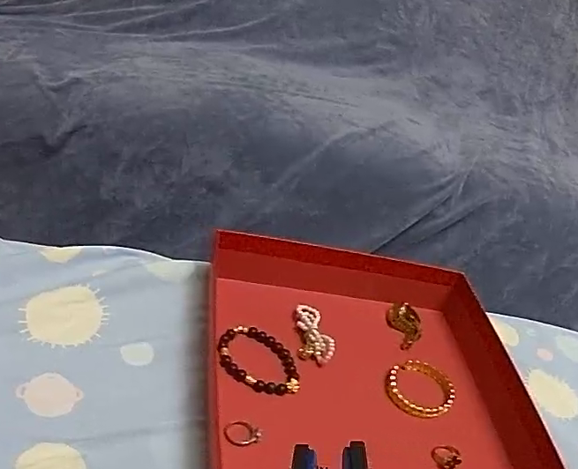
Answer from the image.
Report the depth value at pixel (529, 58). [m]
1.350 metres.
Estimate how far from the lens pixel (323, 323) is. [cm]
46.0 centimetres.
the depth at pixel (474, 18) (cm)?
132.3 centimetres.
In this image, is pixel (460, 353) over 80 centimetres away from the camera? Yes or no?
No.
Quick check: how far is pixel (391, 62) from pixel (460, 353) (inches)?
35.6 inches.
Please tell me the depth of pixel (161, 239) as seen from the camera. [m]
0.888 metres.
